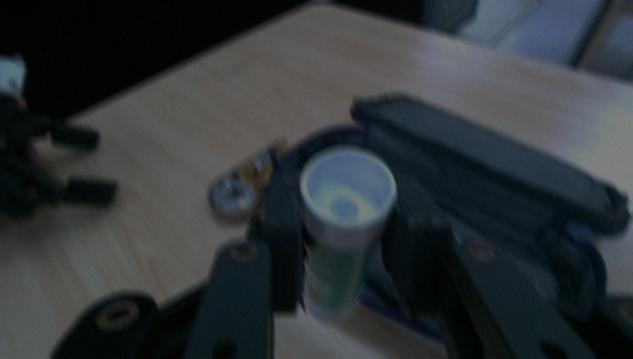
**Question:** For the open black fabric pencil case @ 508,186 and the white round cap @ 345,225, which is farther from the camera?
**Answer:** the open black fabric pencil case

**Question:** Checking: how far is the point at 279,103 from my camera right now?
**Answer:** 0.386 m

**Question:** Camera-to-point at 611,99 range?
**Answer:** 0.343 m

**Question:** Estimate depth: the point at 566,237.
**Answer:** 0.205 m

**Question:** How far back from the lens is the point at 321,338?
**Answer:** 0.208 m

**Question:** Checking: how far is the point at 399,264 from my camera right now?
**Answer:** 0.084 m

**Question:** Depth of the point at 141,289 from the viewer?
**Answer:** 0.242 m

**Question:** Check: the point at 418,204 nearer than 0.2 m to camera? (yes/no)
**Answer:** yes

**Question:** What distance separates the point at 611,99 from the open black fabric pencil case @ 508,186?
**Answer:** 0.236 m

